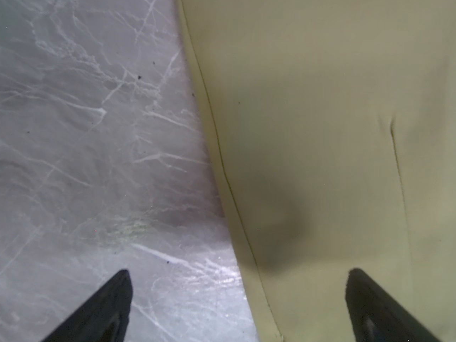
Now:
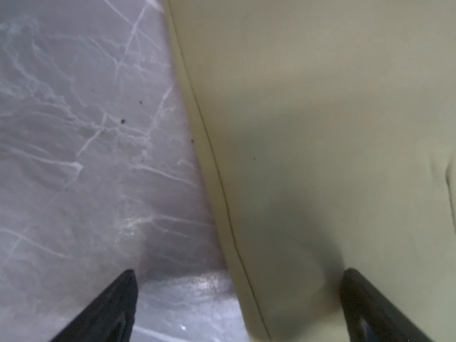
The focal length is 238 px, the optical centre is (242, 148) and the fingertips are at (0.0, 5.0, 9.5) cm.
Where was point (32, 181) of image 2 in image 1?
[65, 122]
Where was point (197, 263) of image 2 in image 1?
[193, 194]
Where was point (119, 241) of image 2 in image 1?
[132, 173]
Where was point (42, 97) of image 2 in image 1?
[78, 56]
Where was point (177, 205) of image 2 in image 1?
[179, 146]
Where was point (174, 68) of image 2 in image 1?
[181, 38]
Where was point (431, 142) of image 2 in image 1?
[376, 101]
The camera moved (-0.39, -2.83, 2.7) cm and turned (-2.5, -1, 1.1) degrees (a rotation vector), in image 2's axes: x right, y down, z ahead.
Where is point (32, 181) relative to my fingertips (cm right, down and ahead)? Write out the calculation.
Match in image 1: (65, 122)
Lens distortion: small
Without the rotation = (65, 122) rotated by (2.5, 1, -1.1) degrees = (70, 115)
Parallax in y = 115 - 181 = -66 px
Pixels from centre = 115 - 148 = -33 px
Depth = (focal length * move down - pixels from centre * move ahead) / parallax = (238 * (-2.83) - (-33) * 2.7) / (-66) = (-673.54 - (-89.1)) / (-66) = -584.44 / (-66) = 8.9 cm
Right of the camera = (x - centre x) * depth / focal length = (32 - 242) * 8.9 / 238 = -7.9 cm
Down from the camera = (y - centre y) * depth / focal length = (181 - 148) * 8.9 / 238 = 1.2 cm
Offset = (right, down, depth) - fingertips = (-7.9, 1.2, 8.9) - (0.0, 5.0, 9.5) = (-7.9, -3.8, -0.6) cm
Would closing now pinch that exact spot? no
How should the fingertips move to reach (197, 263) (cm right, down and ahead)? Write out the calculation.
Match in image 1: (193, 194)
Lens distortion: small
Without the rotation = (193, 194) rotated by (2.5, 1, -1.1) degrees = (198, 184)
Parallax in y = 184 - 263 = -79 px
Pixels from centre = 184 - 148 = 36 px
Depth = (focal length * move down - pixels from centre * move ahead) / parallax = (238 * (-2.83) - 36 * 2.7) / (-79) = (-673.54 - 97.2) / (-79) = -770.74 / (-79) = 9.8 cm
Right of the camera: about -1.8 cm
Down from the camera: about 4.4 cm
Offset = (right, down, depth) - fingertips = (-1.8, 4.4, 9.8) - (0.0, 5.0, 9.5) = (-1.8, -0.6, 0.3) cm
Would closing now pinch that exact spot? yes
